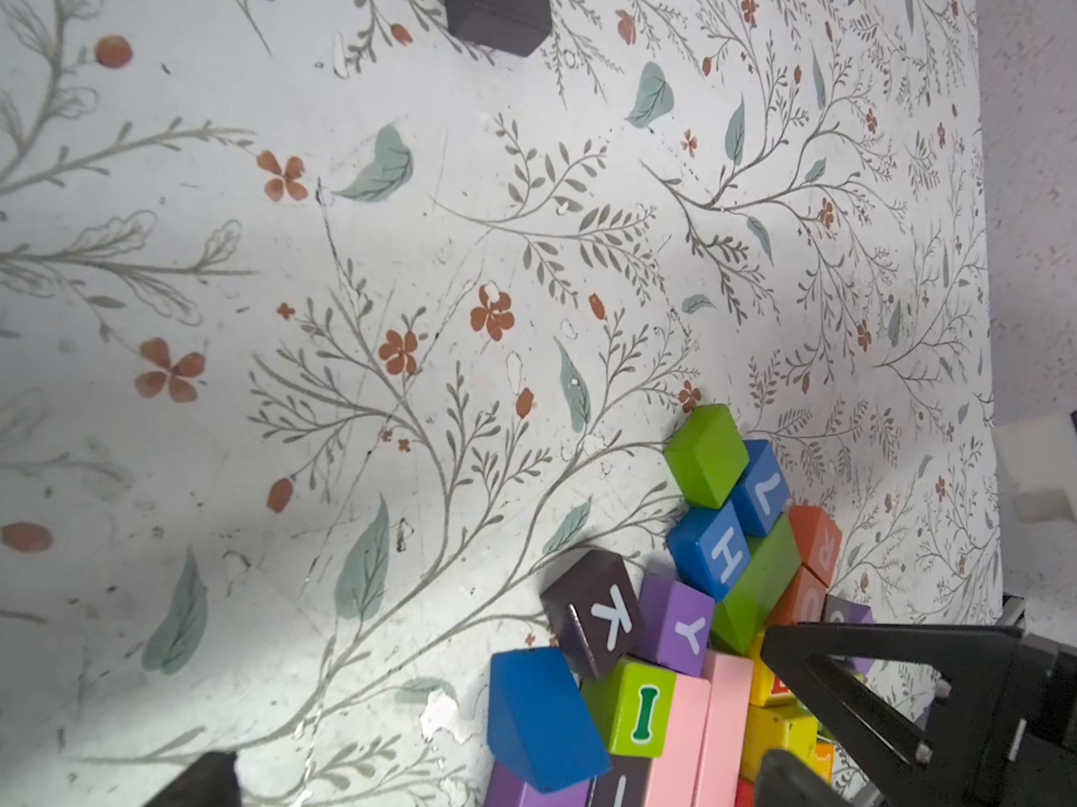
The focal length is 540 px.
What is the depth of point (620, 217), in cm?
21.7
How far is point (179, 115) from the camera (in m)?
0.129
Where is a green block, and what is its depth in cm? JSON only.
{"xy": [706, 454], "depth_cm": 22.4}
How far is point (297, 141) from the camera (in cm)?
14.5
